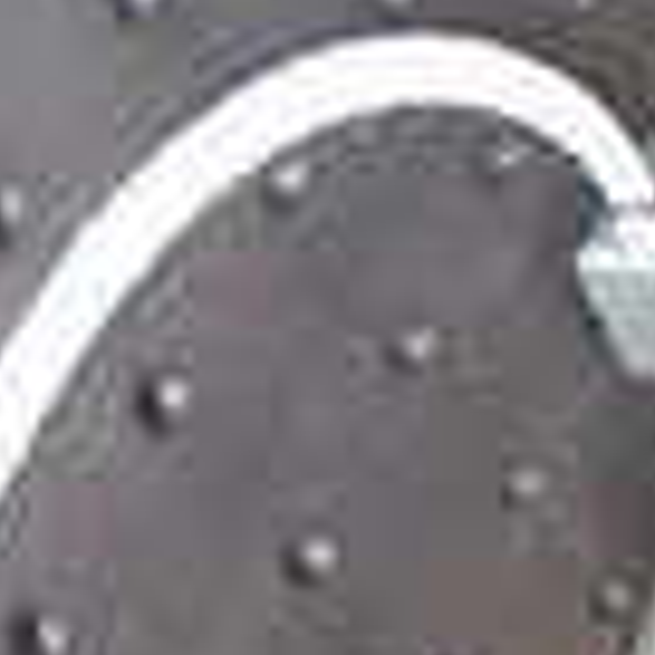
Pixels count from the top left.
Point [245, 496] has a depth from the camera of 4.6 inches.
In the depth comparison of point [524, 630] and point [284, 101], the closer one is point [284, 101].
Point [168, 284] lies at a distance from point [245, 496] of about 0.8 inches.
